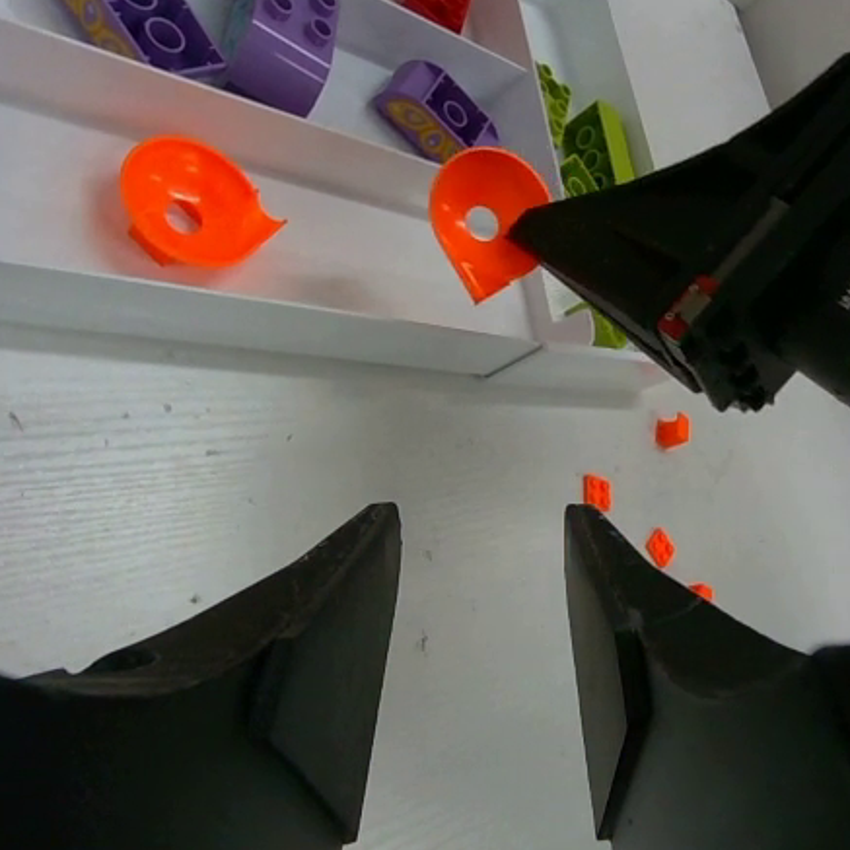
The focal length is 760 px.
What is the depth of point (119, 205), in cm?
25.3
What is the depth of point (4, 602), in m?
0.201
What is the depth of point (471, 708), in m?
0.294
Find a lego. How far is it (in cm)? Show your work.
Location: (281, 26)
Edges: (229, 17), (334, 49)
Size in the image = √((334 - 229)² + (49 - 17)²) = 110 px
Real size ≈ 4.0 cm
Distance = focal length × real size / size in the image = 760 × 4.0 / 110 = 27.6 cm
